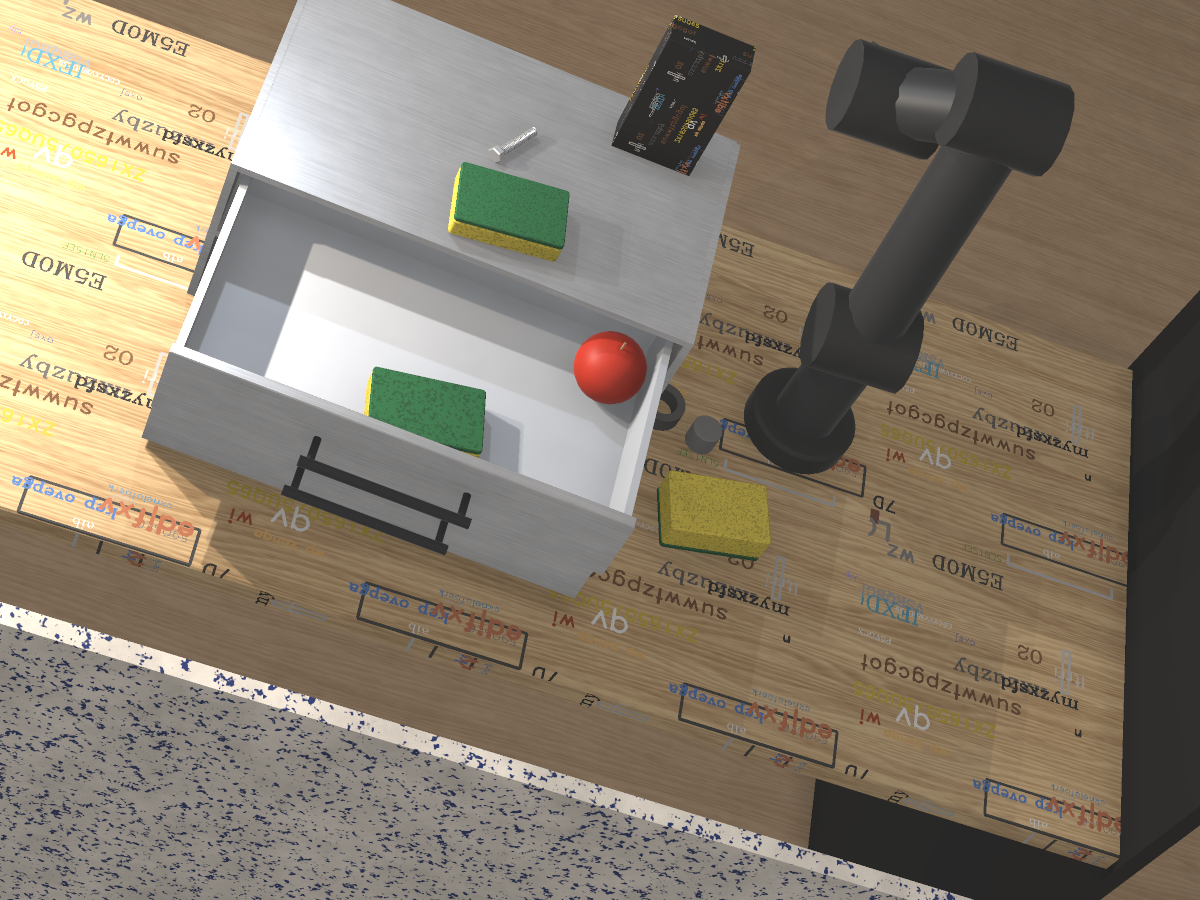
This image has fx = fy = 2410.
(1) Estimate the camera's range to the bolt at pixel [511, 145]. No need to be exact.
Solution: About 2.4 m.
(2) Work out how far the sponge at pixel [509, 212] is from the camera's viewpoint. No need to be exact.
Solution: About 2.3 m.
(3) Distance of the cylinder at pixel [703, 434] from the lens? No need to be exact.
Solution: About 2.6 m.
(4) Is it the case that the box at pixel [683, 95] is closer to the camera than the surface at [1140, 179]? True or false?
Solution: True.
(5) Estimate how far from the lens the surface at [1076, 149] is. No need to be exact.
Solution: About 4.4 m.
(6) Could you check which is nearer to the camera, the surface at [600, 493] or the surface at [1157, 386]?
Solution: The surface at [600, 493].
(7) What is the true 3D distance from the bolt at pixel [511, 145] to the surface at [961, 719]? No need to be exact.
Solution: About 0.8 m.
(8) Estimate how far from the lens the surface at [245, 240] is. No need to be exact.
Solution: About 2.4 m.
